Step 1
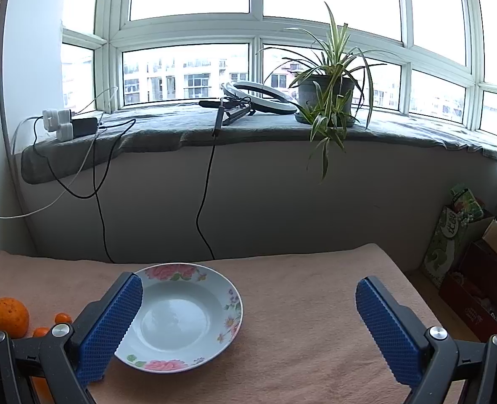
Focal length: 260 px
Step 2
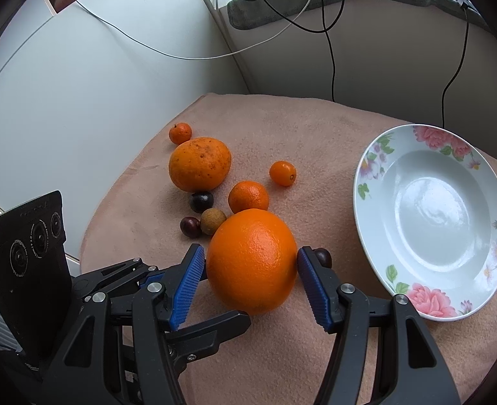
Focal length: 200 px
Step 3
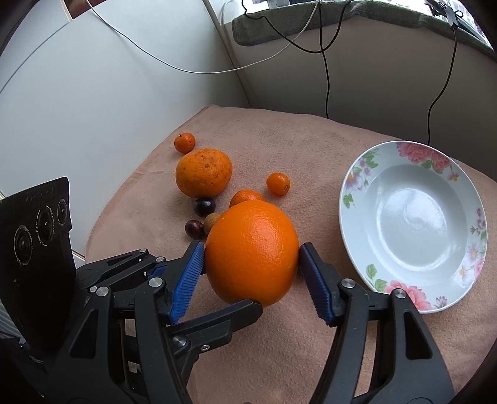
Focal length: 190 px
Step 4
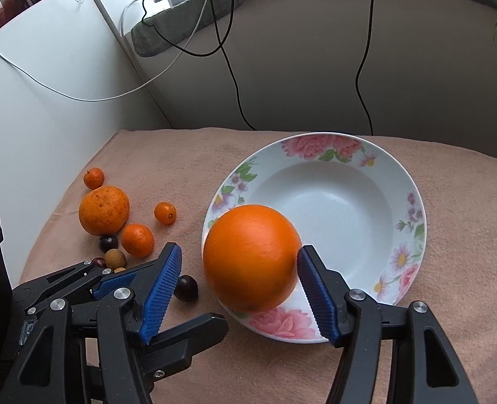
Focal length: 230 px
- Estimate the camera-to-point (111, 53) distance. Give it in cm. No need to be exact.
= 38
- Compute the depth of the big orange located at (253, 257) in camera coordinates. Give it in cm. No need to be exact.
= 12
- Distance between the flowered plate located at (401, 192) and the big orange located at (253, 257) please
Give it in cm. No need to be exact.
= 13
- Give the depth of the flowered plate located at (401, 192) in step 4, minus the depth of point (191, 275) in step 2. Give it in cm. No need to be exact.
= 6
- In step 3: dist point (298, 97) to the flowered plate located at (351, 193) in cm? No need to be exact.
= 35
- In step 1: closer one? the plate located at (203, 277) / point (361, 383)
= point (361, 383)
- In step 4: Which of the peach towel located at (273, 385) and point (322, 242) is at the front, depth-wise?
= peach towel located at (273, 385)
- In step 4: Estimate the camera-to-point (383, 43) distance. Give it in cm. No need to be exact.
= 23
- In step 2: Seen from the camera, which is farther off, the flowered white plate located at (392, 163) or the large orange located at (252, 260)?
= flowered white plate
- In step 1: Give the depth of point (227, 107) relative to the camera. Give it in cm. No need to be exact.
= 56
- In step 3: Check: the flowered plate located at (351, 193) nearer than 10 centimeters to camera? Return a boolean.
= False
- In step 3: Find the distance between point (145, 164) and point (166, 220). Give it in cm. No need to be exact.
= 19
